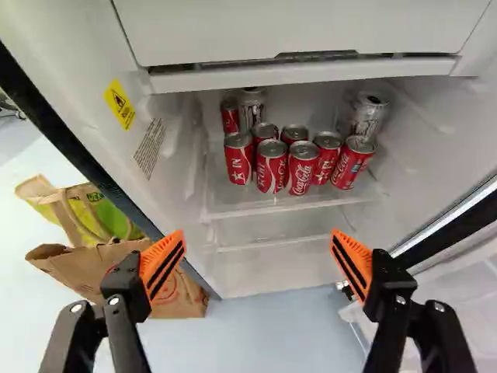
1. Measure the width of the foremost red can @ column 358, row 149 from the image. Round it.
Approximately 2in
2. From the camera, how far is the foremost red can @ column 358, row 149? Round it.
Approximately 13in
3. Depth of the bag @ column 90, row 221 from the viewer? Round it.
Approximately 25in
